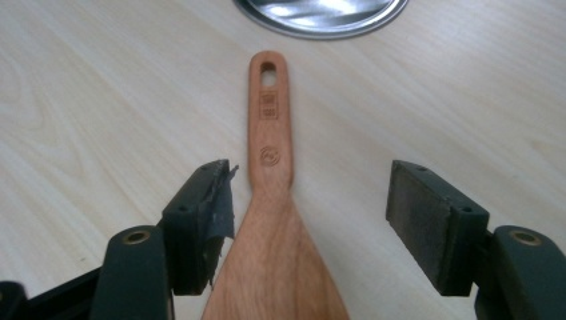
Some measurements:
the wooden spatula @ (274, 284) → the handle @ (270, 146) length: 7.0 cm
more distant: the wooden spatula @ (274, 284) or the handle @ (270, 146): The handle
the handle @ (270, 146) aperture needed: 2.3 cm
